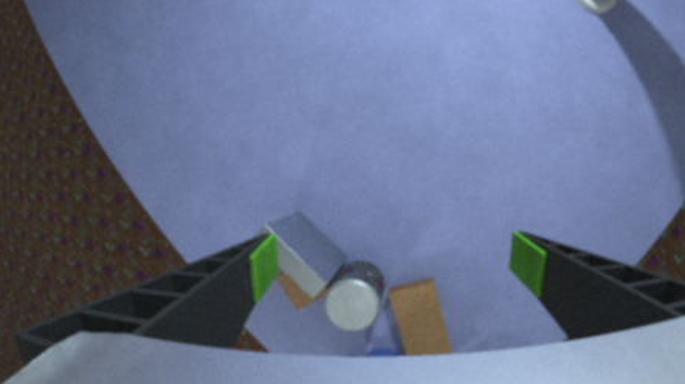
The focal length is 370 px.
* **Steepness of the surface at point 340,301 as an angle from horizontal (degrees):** 0
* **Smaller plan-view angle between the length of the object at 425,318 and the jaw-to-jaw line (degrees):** 74
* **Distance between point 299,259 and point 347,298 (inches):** 3.4
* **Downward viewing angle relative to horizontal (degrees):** 79
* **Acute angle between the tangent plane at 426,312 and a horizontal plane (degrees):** 0
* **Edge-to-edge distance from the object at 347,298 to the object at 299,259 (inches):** 0.3
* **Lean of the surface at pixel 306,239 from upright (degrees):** 0
